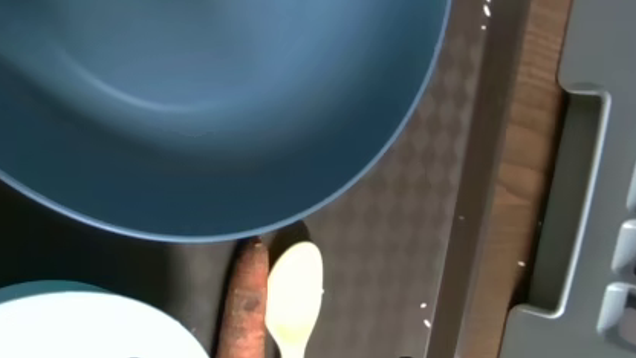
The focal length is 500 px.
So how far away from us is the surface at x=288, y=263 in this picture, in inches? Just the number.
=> 9.0
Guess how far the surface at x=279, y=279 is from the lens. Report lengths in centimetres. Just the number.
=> 22.7
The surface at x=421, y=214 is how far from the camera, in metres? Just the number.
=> 0.293
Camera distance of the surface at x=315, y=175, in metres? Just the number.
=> 0.196
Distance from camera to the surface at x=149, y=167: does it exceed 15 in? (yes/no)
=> No.
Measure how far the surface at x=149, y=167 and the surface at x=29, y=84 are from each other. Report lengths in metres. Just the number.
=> 0.048
